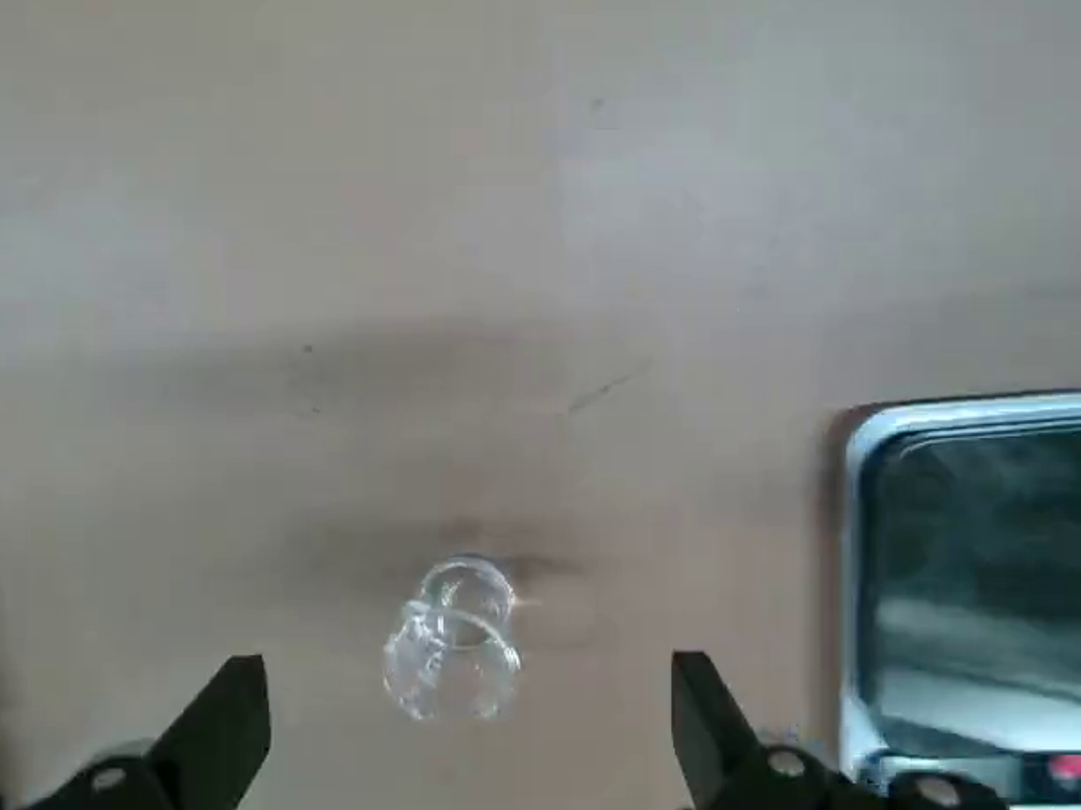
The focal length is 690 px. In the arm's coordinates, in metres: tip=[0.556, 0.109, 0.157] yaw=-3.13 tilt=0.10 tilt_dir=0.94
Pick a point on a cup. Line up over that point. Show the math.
Cup: at (455, 643)
Going straight down, the gripper lands at: (514, 476)
Error right in the image ≈ -0.028 m
Error up in the image ≈ -0.081 m
Image right, in the arm's axes = (cos(yaw), sin(yaw)) = (cos(-3.13), sin(-3.13)) = (-1.000, -0.012)
Image up, in the arm's axes = (-sin(yaw), cos(yaw)) = (0.012, -1.000)
Move = error right × image right + error up × image up = -0.028 × (-1.000, -0.012) + (-0.081) × (0.012, -1.000) = (0.027, 0.081) m
New position = tip + move = (0.556, 0.109) + (0.027, 0.081) = (0.583, 0.190) m
Distance to move = √(0.027² + 0.081²) = 0.085 m
Already lined up (within 0.02 m)? 0.085 ≥ 0.02, so no
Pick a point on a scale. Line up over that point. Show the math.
Scale: at (975, 593)
Going straight down, the gripper lands at: (514, 476)
Error right in the image ≈ 0.186 m
Error up in the image ≈ -0.039 m
Image right, in the arm's axes = (cos(yaw), sin(yaw)) = (cos(-3.13), sin(-3.13)) = (-1.000, -0.012)
Image up, in the arm's axes = (-sin(yaw), cos(yaw)) = (0.012, -1.000)
Move = error right × image right + error up × image up = 0.186 × (-1.000, -0.012) + (-0.039) × (0.012, -1.000) = (-0.186, 0.037) m
New position = tip + move = (0.556, 0.109) + (-0.186, 0.037) = (0.370, 0.146) m
Distance to move = √((-0.186)² + 0.037²) = 0.190 m
Already lined up (within 0.02 m)? 0.190 ≥ 0.02, so no
